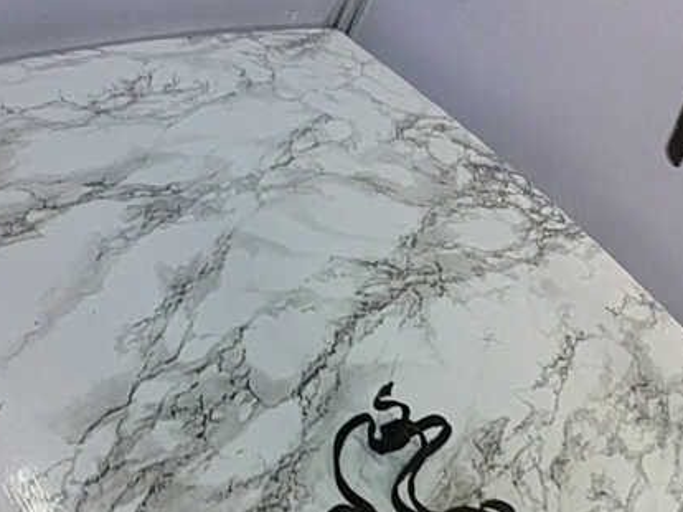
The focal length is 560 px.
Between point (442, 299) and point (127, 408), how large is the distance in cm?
23.9

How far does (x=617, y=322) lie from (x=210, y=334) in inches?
14.57

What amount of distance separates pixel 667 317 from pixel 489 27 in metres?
0.400

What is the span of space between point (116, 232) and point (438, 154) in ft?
1.119

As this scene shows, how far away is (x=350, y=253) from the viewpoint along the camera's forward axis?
1.337 feet

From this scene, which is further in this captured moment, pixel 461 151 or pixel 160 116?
pixel 461 151

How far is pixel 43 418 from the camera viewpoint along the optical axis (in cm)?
24.2

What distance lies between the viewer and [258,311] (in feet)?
1.117

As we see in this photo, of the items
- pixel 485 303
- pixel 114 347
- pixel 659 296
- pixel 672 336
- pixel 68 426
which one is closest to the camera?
pixel 68 426

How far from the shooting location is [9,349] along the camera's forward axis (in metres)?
0.259

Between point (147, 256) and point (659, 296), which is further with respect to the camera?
point (659, 296)

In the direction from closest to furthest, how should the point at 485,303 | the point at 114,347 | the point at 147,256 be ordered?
the point at 114,347 → the point at 147,256 → the point at 485,303

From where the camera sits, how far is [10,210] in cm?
32.1

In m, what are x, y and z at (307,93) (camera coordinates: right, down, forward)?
(-0.035, -0.167, 0.557)

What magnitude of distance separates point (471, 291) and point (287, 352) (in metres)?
0.169

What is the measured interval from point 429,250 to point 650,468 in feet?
0.818

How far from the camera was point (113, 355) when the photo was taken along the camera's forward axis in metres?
0.282

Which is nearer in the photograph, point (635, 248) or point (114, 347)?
point (114, 347)

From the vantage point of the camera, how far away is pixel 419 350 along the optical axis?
1.196 feet

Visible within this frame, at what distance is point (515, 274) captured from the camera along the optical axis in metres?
0.465

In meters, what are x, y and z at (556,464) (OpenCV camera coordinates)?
(0.143, 0.139, 0.334)

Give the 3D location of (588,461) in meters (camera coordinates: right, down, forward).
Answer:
(0.172, 0.143, 0.346)

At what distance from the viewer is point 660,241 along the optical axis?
0.567 m
